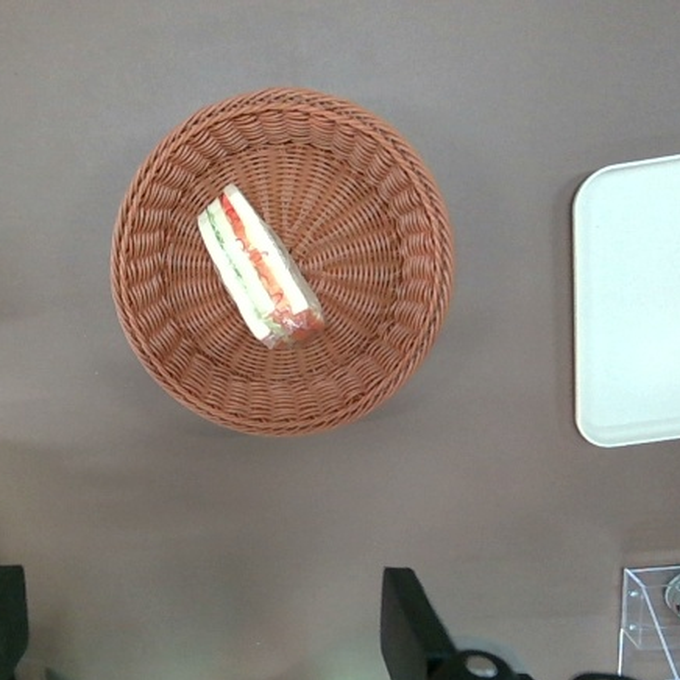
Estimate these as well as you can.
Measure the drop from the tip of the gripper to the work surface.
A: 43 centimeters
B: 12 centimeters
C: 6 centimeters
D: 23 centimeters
A
